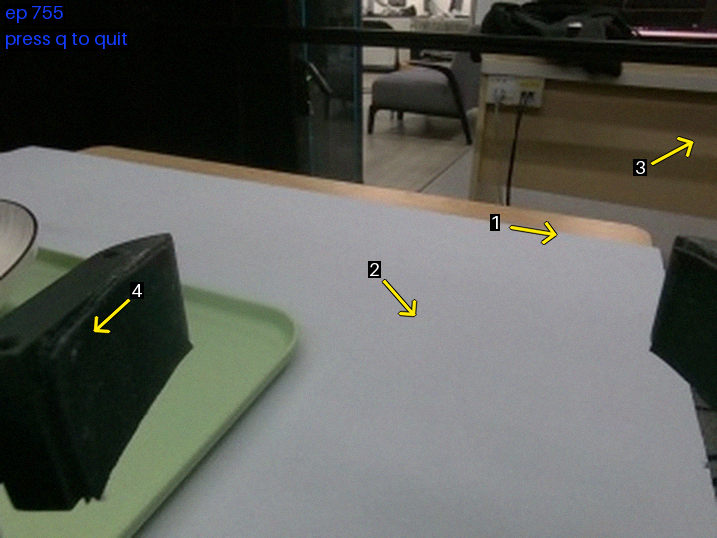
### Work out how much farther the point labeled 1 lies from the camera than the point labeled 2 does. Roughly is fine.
That's about 11 cm.

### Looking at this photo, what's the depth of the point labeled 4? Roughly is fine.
Maybe 7 cm.

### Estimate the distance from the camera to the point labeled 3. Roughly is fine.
129 cm from the camera.

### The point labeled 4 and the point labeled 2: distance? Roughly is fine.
About 27 cm.

